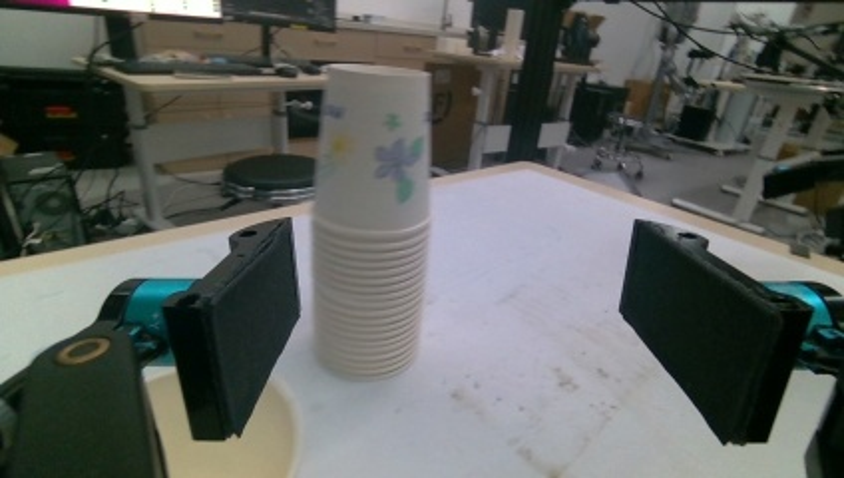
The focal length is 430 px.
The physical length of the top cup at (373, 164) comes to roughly eight centimetres.
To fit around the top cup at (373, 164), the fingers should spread six centimetres.
